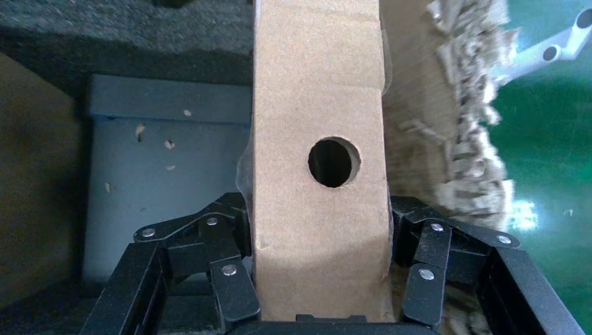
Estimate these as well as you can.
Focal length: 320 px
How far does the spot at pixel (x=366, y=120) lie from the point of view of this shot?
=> 12.0 centimetres
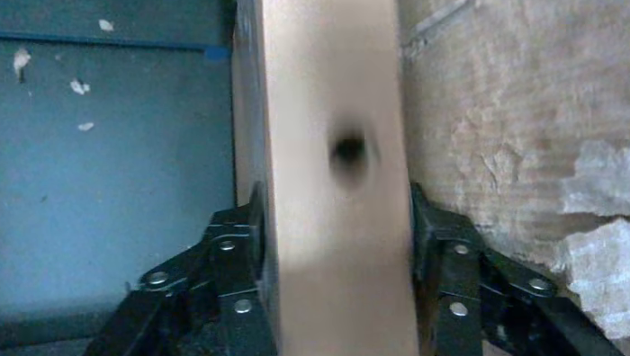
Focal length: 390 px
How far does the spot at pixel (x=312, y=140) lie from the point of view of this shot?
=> 12.1 centimetres
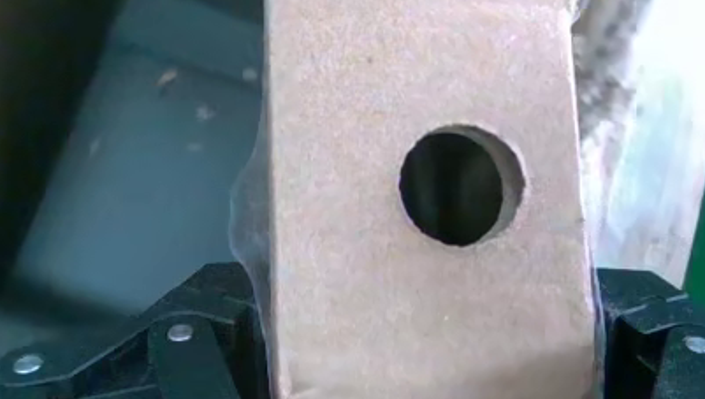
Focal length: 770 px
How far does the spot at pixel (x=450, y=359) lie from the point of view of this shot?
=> 11.4 centimetres
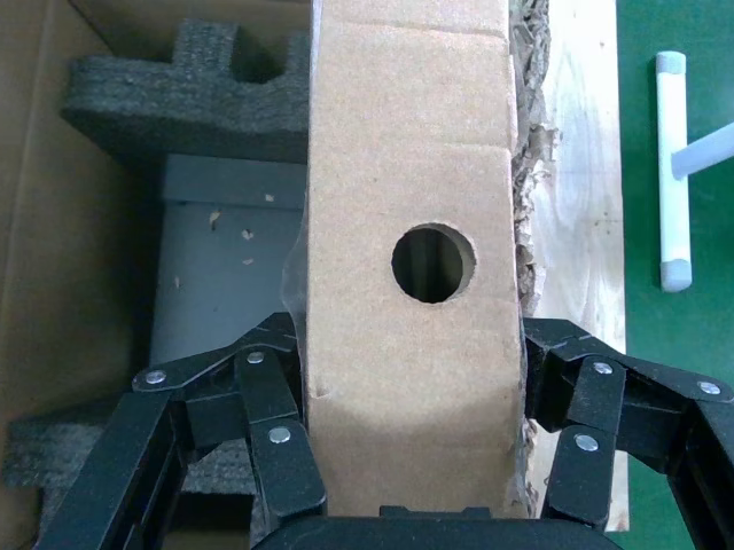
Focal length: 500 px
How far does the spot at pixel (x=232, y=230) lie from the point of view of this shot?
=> 46.0 centimetres
